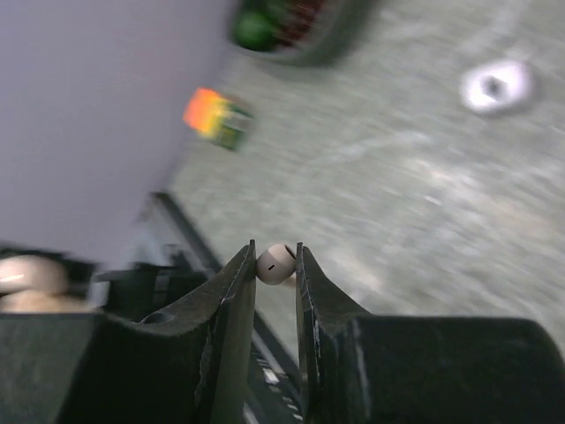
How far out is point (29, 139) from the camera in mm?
602

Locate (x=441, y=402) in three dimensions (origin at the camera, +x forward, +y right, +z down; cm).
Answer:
(2.9, 1.3, 1.6)

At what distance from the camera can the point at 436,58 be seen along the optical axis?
0.392 meters

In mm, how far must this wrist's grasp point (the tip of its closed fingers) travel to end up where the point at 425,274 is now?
252

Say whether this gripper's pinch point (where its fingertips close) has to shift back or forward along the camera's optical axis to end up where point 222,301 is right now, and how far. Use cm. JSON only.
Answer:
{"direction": "back", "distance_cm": 6.3}

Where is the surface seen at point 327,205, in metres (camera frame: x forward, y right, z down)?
(0.453, 0.050, -0.006)

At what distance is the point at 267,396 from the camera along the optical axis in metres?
0.450

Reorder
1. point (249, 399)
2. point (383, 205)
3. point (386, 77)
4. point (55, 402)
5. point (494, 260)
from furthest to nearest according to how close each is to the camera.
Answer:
point (249, 399) → point (386, 77) → point (383, 205) → point (494, 260) → point (55, 402)

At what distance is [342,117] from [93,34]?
1.484 feet

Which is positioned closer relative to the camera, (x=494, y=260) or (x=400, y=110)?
(x=494, y=260)

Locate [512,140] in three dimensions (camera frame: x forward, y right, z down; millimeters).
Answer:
(323, 210, -66)

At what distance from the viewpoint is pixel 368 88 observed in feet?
1.468

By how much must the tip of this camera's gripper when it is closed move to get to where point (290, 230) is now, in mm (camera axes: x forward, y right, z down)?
(337, 8, 10)

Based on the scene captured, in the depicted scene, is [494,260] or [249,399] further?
[249,399]

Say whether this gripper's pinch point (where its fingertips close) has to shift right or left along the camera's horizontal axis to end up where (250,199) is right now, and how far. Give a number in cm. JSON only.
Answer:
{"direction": "left", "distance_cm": 5.7}

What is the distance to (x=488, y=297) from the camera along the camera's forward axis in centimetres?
30.9

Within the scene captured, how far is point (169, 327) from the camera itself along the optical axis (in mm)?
64

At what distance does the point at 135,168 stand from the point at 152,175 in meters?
0.039

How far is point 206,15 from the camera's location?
2.177ft

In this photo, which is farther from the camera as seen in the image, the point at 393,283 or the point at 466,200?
the point at 393,283

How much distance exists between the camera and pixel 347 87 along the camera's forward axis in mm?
471

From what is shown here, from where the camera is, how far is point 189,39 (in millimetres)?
667

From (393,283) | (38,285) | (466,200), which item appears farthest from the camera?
(393,283)

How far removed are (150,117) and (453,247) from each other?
61.1 centimetres

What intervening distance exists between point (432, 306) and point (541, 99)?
217mm

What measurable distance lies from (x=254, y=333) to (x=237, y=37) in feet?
1.564

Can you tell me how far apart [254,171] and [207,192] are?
0.127m
